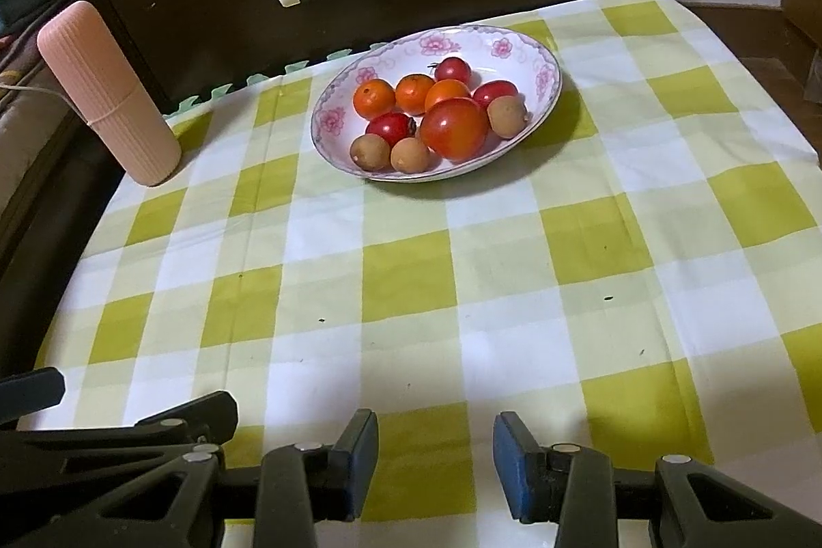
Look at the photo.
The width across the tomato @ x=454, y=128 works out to 4.0 cm.
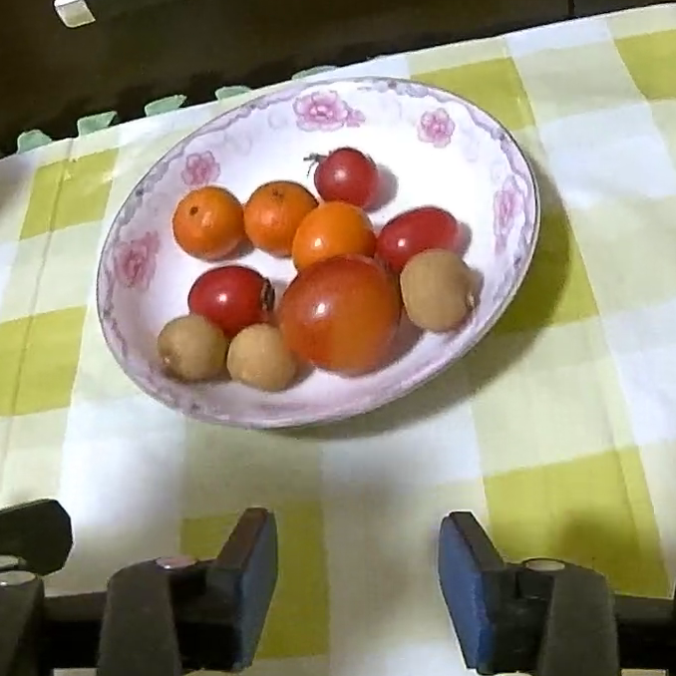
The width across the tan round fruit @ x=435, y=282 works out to 2.6 cm.
